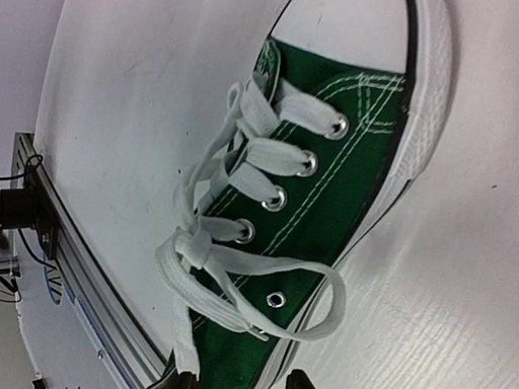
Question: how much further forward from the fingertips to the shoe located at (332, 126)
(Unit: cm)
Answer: 5.5cm.

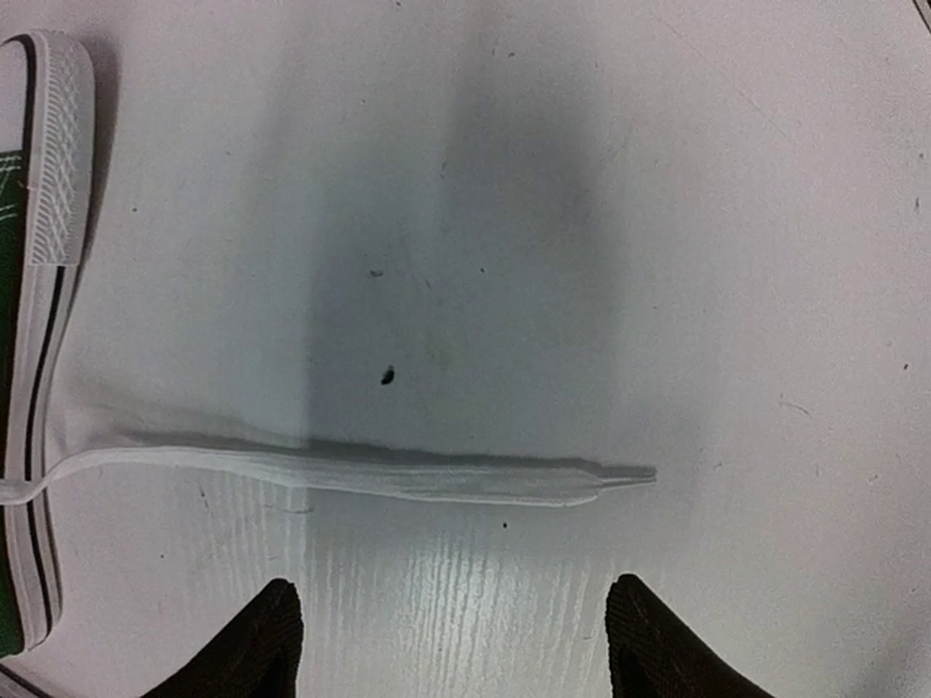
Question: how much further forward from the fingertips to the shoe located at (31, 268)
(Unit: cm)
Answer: 5.9cm.

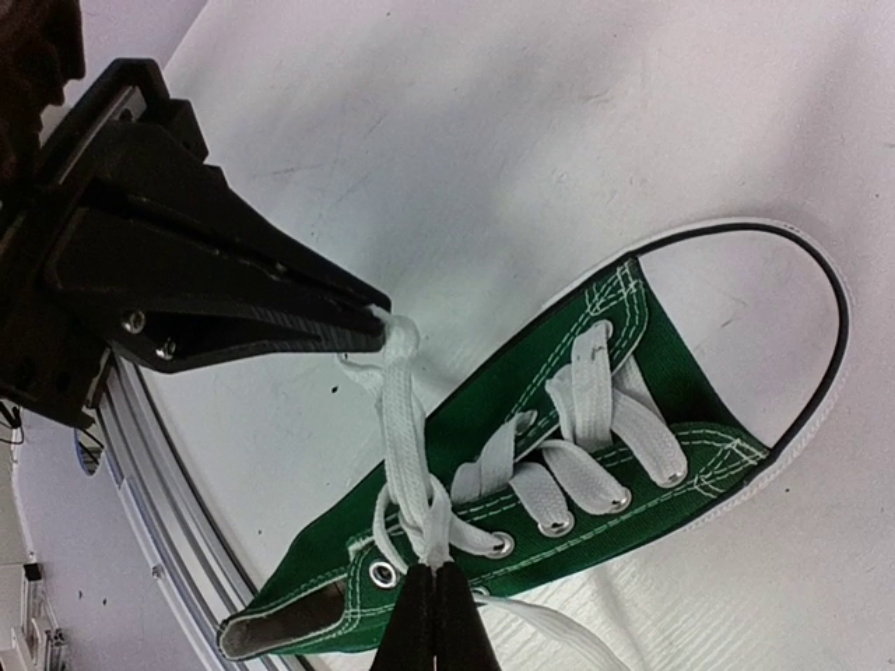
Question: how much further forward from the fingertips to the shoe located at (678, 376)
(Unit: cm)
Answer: 4.0cm.

